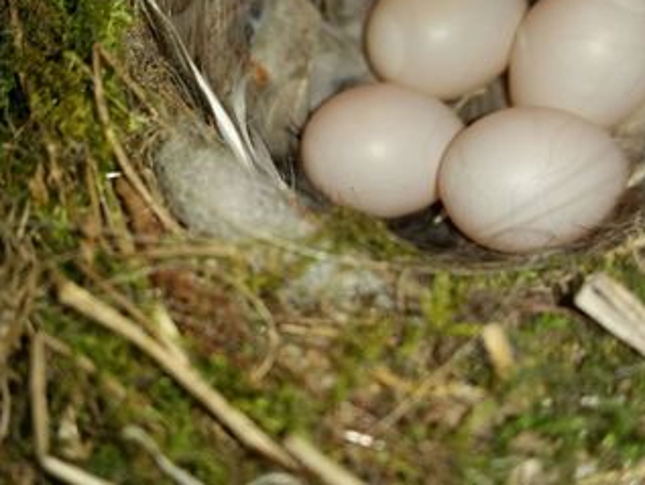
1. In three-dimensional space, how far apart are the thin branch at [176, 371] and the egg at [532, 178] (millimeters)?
Around 44mm.
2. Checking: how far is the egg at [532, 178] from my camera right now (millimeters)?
Around 174mm.
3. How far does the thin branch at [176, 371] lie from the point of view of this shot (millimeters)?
Around 151mm.
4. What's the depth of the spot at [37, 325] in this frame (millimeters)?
Around 154mm.
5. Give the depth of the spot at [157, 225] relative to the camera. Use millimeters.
Around 165mm.
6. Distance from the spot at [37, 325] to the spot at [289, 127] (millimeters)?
Around 55mm.
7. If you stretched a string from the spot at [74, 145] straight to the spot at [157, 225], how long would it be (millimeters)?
Around 11mm.
